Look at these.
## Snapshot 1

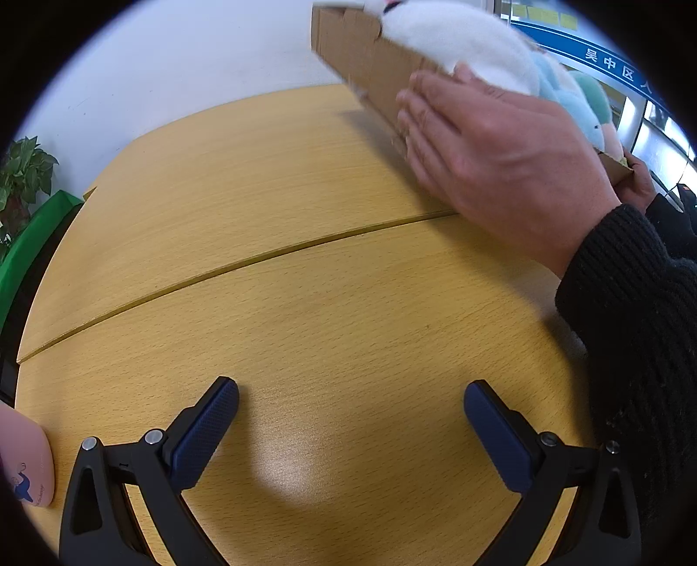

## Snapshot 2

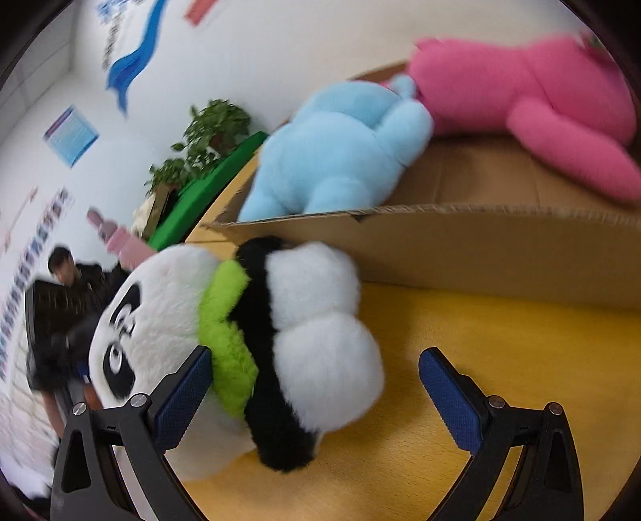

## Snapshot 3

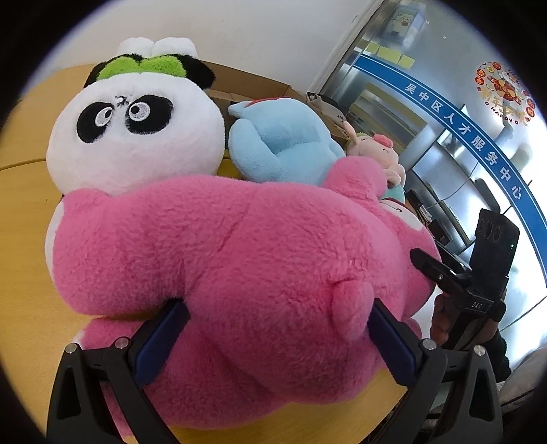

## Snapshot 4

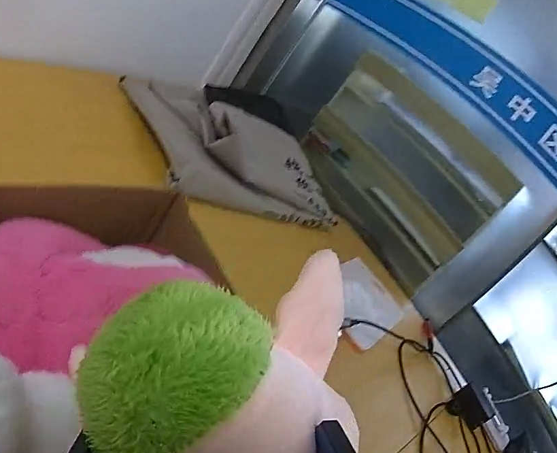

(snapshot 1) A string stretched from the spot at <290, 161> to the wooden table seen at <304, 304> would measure 20.6 centimetres.
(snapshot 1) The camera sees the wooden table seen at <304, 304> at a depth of 15.9 centimetres.
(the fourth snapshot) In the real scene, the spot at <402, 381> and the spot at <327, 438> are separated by 45.3 centimetres, point to point.
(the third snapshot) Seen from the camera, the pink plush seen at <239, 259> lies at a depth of 9.7 centimetres.
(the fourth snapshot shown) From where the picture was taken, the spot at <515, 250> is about 59.0 centimetres away.
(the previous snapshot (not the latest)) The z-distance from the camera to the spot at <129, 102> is 9.6 centimetres.
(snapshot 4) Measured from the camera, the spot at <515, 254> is 58.9 centimetres away.
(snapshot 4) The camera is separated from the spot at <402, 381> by 49.9 centimetres.
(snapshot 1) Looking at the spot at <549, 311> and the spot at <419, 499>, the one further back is the spot at <549, 311>.
